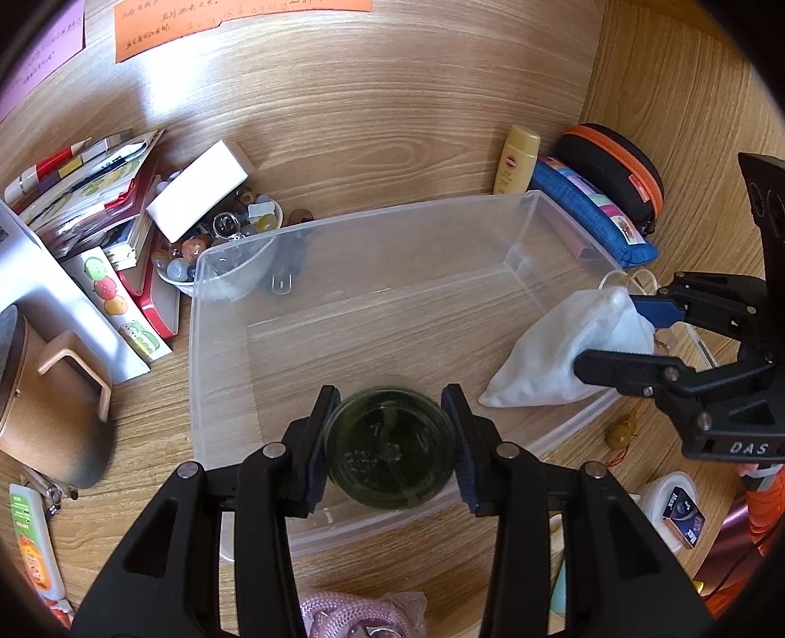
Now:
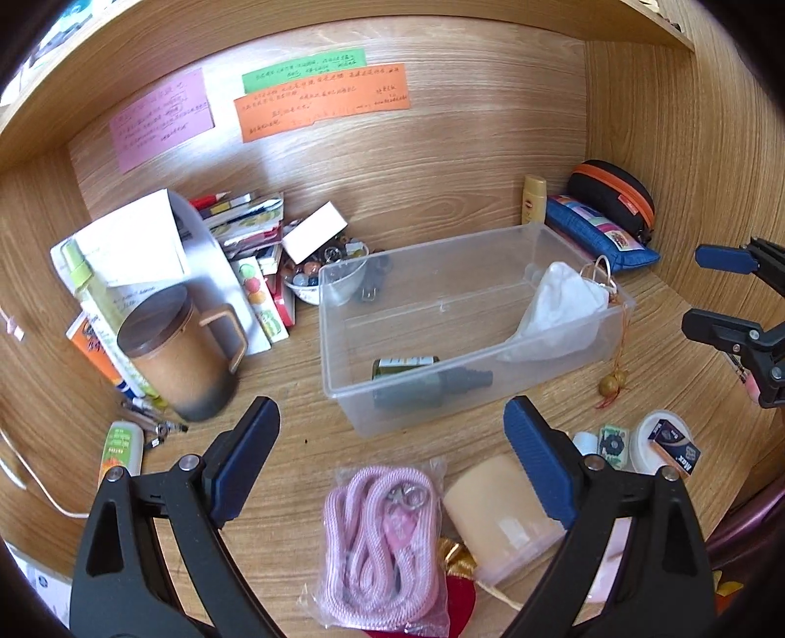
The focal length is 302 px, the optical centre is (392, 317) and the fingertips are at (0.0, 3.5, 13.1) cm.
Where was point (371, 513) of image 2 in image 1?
out of view
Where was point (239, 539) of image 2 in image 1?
out of view
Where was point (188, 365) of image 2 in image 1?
[42, 436]
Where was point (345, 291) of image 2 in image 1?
[244, 282]
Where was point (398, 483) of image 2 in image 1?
[358, 621]
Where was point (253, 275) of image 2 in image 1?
[105, 274]
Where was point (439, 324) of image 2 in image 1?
[388, 337]
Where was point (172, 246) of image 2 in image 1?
out of view
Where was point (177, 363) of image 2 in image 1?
[27, 439]
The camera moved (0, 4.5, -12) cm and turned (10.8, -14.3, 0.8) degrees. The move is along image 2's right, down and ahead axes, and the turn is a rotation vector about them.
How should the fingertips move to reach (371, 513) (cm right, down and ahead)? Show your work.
Match in image 1: out of view, so can't triangulate
Depth by eye ~ 16.0 cm
Right of the camera ~ -1.3 cm
Down from the camera ~ 12.3 cm
From the fingertips = (right, down, depth) - fingertips = (-1.3, 12.3, 16.0) - (0.0, 3.5, 13.1) = (-1.3, 8.8, 2.9) cm
Would closing now pinch that exact spot? no
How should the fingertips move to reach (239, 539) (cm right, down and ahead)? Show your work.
Match in image 1: out of view, so can't triangulate
Depth by eye ~ 16.4 cm
Right of the camera ~ -11.9 cm
Down from the camera ~ 17.2 cm
From the fingertips = (right, down, depth) - fingertips = (-11.9, 17.2, 16.4) - (0.0, 3.5, 13.1) = (-11.9, 13.7, 3.3) cm
Would closing now pinch that exact spot? no
